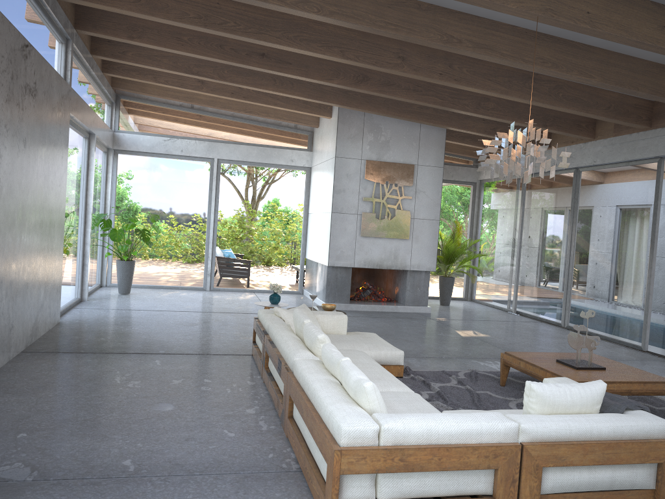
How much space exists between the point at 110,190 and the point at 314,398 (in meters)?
9.18

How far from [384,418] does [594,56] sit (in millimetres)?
5385

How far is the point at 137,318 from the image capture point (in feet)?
26.5

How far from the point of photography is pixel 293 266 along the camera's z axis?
1215 cm

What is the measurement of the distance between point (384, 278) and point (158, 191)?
4867 millimetres

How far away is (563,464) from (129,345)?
483 centimetres

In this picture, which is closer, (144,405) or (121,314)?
(144,405)

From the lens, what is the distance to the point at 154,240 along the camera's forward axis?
11473 mm

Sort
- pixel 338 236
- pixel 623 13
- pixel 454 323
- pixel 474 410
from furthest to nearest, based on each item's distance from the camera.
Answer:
1. pixel 338 236
2. pixel 454 323
3. pixel 623 13
4. pixel 474 410

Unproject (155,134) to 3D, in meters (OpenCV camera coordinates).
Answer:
(-3.48, -2.27, 11.33)

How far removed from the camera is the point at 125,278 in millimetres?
10249

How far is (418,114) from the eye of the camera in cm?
972

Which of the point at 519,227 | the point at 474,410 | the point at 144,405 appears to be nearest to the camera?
the point at 474,410

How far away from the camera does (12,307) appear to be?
539 centimetres

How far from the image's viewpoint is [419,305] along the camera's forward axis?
10.7 metres

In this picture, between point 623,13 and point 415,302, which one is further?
point 415,302

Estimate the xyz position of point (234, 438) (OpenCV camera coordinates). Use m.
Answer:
(-0.65, 1.26, 3.84)

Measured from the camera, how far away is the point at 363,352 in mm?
5414

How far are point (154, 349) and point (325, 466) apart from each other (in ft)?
12.5

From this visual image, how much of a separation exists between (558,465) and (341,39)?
5512mm

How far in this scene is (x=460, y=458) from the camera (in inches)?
112

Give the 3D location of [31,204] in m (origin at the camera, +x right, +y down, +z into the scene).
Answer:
(-3.05, -0.45, 5.83)

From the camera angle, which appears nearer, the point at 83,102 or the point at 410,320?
the point at 83,102
